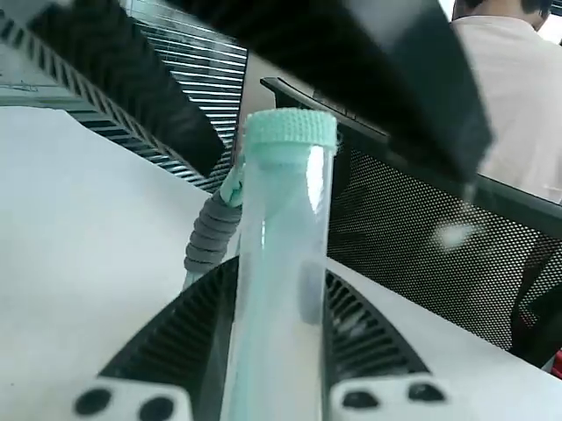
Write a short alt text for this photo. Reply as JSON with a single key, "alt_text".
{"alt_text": "A wrist camera view of a pale green and clear object near black gripper fingers, above a white table, with a mesh-backed chair and a person in a light shirt behind."}
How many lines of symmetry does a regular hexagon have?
A regular hexagon has six lines of symmetry.
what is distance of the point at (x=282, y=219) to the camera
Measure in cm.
11.4 centimetres
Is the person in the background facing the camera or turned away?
The person is turned away, with their back to the camera.
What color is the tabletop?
White
